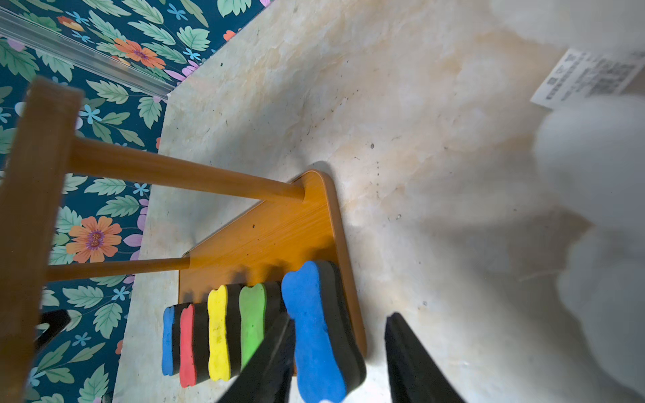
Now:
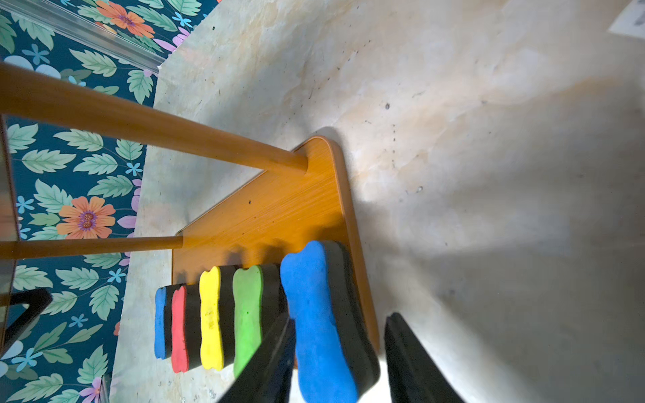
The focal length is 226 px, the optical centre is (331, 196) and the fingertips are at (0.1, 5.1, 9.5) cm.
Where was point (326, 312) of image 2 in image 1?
[320, 321]
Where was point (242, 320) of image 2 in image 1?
[247, 333]
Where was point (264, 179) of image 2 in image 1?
[267, 205]
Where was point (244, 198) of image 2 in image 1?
[248, 223]
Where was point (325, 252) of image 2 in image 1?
[319, 270]
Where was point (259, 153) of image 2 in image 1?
[264, 187]
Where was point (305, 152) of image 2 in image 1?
[302, 183]
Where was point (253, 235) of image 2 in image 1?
[257, 256]
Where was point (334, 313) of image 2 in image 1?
[326, 322]
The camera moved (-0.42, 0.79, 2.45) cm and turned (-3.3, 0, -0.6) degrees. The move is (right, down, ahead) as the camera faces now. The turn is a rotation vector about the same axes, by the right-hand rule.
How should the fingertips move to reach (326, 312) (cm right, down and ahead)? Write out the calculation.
Match in image 1: (320, 321)
Lens distortion: small
Corrected for the turn = (320, 321) rotated by (3.3, 0, 0.6) degrees = (319, 304)
Parallax in y = 304 - 312 = -8 px, too small to triangulate
Depth by eye ≈ 10.8 cm
Right of the camera ≈ -0.3 cm
Down from the camera ≈ 5.2 cm
Offset = (right, down, depth) - fingertips = (-0.3, 5.2, 10.8) - (0.1, 5.1, 9.5) = (-0.4, 0.1, 1.3) cm
Between the fingers? maybe
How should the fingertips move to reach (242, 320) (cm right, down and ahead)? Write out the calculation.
Match in image 1: (247, 333)
Lens distortion: small
Corrected for the turn = (247, 333) rotated by (3.3, 0, 0.6) degrees = (248, 315)
Parallax in x = 248 - 242 = 6 px, too small to triangulate
Depth by eye ≈ 15.4 cm
Right of the camera ≈ -6.2 cm
Down from the camera ≈ 7.9 cm
Offset = (right, down, depth) - fingertips = (-6.2, 7.9, 15.4) - (0.1, 5.1, 9.5) = (-6.3, 2.8, 5.9) cm
Between the fingers? no
